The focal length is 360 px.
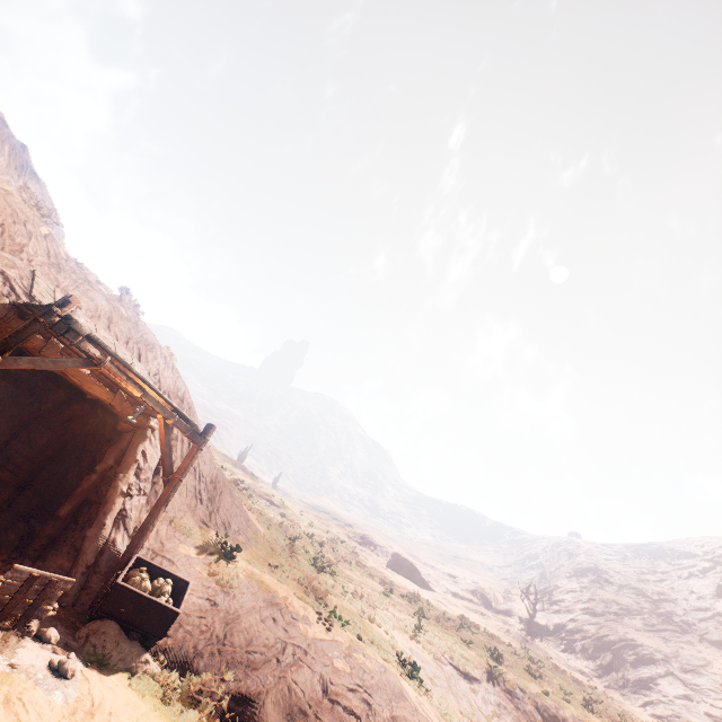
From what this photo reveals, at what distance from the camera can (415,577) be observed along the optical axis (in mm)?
48500

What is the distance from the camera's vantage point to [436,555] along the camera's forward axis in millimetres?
78125

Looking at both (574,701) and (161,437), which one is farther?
(574,701)

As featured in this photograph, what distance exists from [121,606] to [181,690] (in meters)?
2.05

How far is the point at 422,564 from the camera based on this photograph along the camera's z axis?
65.6m

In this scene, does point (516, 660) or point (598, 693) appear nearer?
point (516, 660)

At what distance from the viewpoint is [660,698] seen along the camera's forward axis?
3288cm

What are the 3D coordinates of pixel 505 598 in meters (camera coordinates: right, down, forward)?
(23.58, 38.63, 58.72)

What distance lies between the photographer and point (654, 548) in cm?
7281

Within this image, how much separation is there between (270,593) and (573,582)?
71283mm

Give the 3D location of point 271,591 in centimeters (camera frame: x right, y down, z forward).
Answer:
(-253, 652, 1020)

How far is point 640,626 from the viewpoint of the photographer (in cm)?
4731

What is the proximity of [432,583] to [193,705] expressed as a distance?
189 ft

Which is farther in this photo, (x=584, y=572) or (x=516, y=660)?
(x=584, y=572)

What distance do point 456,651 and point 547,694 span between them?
5648 mm

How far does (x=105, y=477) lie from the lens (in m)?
10.2

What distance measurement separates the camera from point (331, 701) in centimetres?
788

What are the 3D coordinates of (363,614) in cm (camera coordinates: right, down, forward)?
(12, 1051, 1498)

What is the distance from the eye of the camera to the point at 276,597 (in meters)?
10.0

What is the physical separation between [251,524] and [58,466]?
722 centimetres

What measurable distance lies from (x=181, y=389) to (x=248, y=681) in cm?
1001

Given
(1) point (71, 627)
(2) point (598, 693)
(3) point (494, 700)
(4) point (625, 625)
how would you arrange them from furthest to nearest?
(4) point (625, 625) → (2) point (598, 693) → (3) point (494, 700) → (1) point (71, 627)

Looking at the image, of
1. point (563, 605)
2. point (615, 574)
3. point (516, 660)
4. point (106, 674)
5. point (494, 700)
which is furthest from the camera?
point (615, 574)
